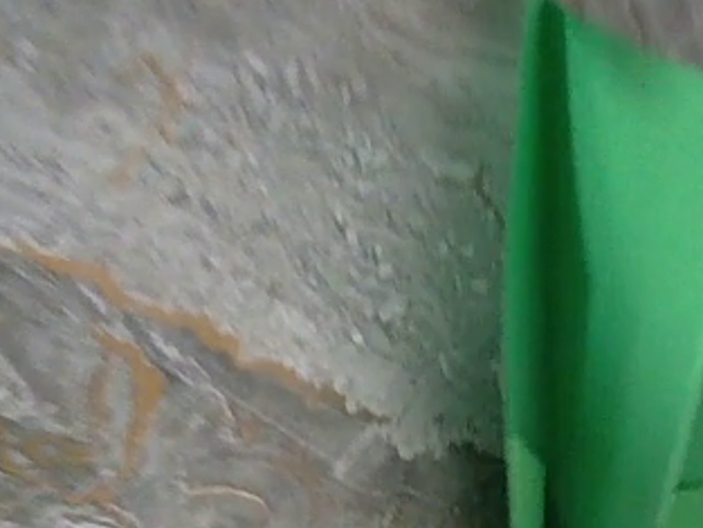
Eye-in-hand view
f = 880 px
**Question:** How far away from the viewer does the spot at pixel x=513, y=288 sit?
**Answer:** 16.9 cm

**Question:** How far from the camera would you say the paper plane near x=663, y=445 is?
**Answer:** 14.4 cm

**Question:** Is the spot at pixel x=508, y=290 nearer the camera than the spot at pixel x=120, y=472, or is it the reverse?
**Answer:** the spot at pixel x=120, y=472

